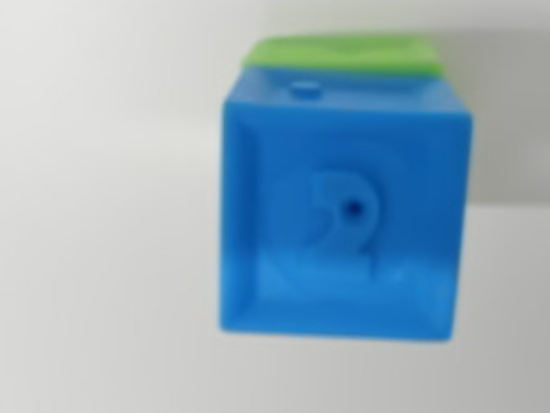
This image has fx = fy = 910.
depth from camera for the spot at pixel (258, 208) 20.1cm
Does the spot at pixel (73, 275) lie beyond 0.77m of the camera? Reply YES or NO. NO
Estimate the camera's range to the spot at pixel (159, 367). 33.1cm
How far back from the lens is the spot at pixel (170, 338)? 32.8cm
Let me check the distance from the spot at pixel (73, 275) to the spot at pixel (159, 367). 4.5cm
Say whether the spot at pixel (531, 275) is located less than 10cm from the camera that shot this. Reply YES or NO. NO
